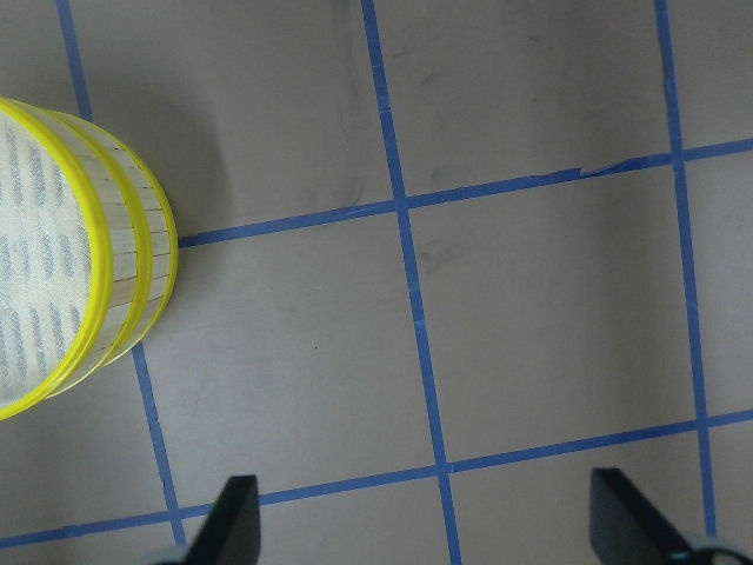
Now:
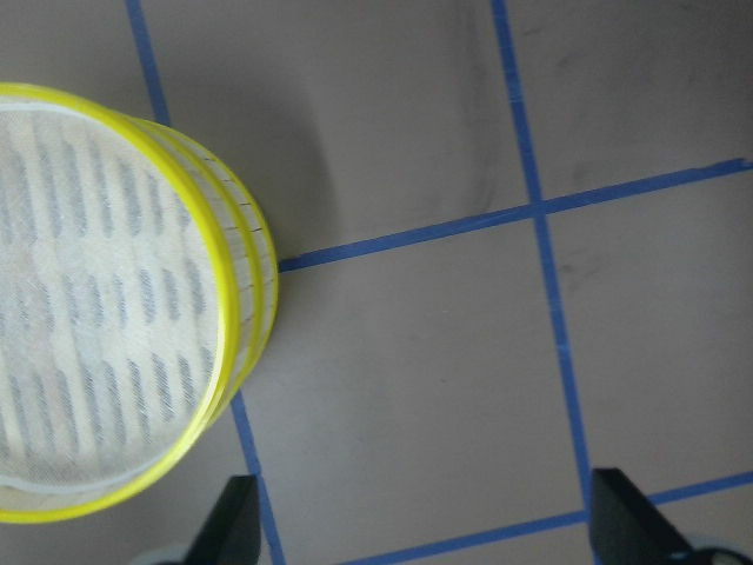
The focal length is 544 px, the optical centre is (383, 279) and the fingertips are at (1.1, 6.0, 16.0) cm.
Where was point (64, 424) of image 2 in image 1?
out of view
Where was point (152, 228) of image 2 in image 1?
[53, 201]
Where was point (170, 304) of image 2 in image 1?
[65, 263]
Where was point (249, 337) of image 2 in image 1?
[130, 294]
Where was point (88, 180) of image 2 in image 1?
[4, 160]
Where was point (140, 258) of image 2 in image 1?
[43, 224]
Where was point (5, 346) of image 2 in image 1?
out of view
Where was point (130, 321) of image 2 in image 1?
[32, 276]
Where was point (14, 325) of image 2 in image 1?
out of view
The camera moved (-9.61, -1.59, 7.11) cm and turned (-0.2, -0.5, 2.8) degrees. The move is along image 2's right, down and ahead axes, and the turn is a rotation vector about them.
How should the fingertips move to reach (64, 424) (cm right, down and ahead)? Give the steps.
Same point in image 1: out of view, so can't triangulate
Estimated depth ≈ 31.4 cm
Right of the camera = (x - centre x) × depth / focal length = (64 - 383) × 31.4 / 544 = -18.4 cm
Down from the camera = (y - centre y) × depth / focal length = (424 - 279) × 31.4 / 544 = 8.4 cm
From the fingertips = (right, down, depth) - fingertips = (-18.4, 8.4, 31.4) - (1.1, 6.0, 16.0) = (-19.5, 2.4, 15.4) cm
Would closing now pinch that exact spot? no
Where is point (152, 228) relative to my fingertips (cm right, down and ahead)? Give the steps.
Same point in image 1: (53, 201)
Lens distortion: small
Without the rotation = (53, 201) rotated by (0.2, 0.5, -2.8) degrees = (56, 216)
Parallax in x = 56 - 152 = -96 px
Pixels from centre = 56 - 383 = -327 px
Depth = (focal length × move right - pixels from centre × move ahead) / parallax = (544 × (-9.61) - (-327) × 7.11) / (-96) = (-5227.84 - (-2324.97)) / (-96) = -2902.87 / (-96) = 30.2 cm
Right of the camera = (x - centre x) × depth / focal length = (152 - 383) × 30.2 / 544 = -12.8 cm
Down from the camera = (y - centre y) × depth / focal length = (228 - 279) × 30.2 / 544 = -2.8 cm
From the fingertips = (right, down, depth) - fingertips = (-12.8, -2.8, 30.2) - (1.1, 6.0, 16.0) = (-13.9, -8.8, 14.2) cm
Would closing now pinch that exact spot? no
